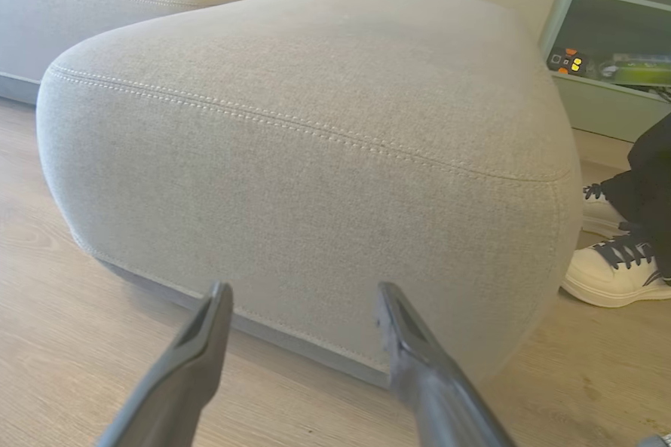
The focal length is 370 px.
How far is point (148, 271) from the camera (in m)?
0.452
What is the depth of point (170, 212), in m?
0.371
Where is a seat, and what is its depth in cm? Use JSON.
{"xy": [302, 185], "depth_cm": 30.3}
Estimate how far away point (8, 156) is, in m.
0.858
